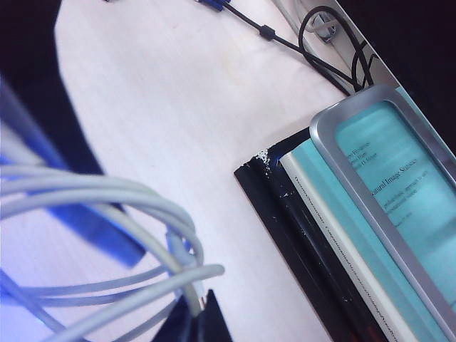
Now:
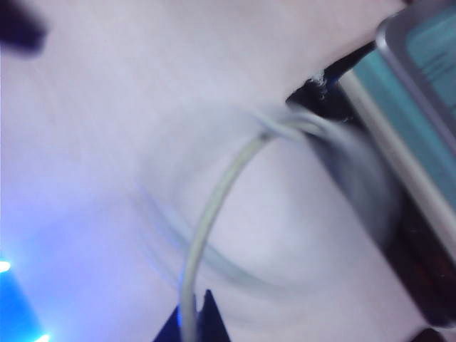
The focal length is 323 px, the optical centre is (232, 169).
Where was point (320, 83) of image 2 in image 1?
[264, 161]
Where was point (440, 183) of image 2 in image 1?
[365, 259]
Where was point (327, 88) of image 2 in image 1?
[269, 166]
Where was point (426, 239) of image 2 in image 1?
[355, 310]
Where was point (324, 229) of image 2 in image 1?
[265, 297]
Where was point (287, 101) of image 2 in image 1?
[235, 172]
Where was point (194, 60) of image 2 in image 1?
[150, 130]
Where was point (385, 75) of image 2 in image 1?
[317, 161]
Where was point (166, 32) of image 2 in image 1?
[126, 103]
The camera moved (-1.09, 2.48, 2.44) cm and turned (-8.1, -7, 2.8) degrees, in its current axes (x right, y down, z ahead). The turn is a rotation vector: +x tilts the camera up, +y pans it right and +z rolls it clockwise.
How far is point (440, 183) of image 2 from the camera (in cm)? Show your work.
Same point in image 1: (365, 259)
Lens distortion: small
Corrected for the turn = (365, 259) rotated by (8.1, 7, -2.8) degrees = (413, 208)
Disparity in x = 413 - 440 = -27 px
Pixels from centre = 413 - 232 = 181 px
Depth = (focal length * move right - pixels from centre * move ahead) / disparity = (323 * (-1.09) - 181 * 2.44) / (-27) = (-352.07 - 441.64) / (-27) = -793.71 / (-27) = 29.4 cm
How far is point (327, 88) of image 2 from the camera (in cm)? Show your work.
Same point in image 1: (269, 166)
Lens distortion: small
Corrected for the turn = (269, 166) rotated by (8.1, 7, -2.8) degrees = (309, 116)
Disparity in y = 116 - 88 = 28 px
Pixels from centre = 116 - 169 = -53 px
Depth = (focal length * move down - pixels from centre * move ahead) / disparity = (323 * 2.48 - (-53) * 2.44) / 28 = (801.04 - (-129.32)) / 28 = 930.36 / 28 = 33.2 cm
